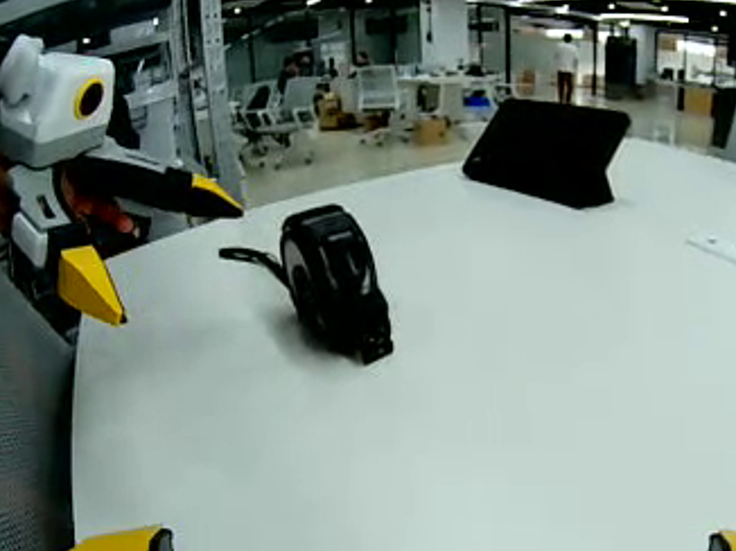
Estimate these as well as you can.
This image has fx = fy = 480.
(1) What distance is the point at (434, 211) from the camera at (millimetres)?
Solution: 556
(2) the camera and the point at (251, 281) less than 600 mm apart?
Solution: Yes.
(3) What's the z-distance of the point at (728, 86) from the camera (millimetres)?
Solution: 3891
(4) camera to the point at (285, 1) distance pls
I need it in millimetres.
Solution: 5214
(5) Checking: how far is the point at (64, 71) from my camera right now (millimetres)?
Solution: 228
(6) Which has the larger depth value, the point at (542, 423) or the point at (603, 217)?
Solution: point at (603, 217)
